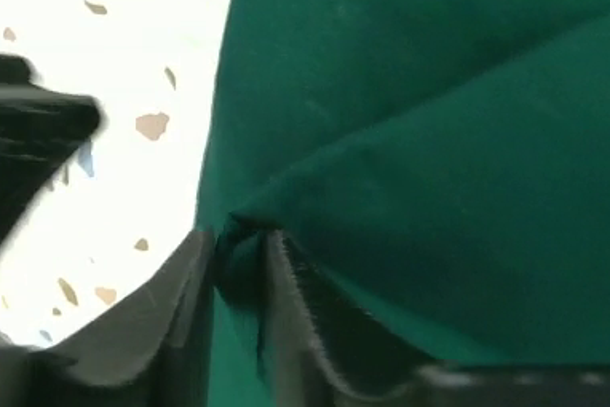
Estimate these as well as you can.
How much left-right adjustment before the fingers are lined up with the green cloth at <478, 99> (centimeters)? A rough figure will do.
right 5
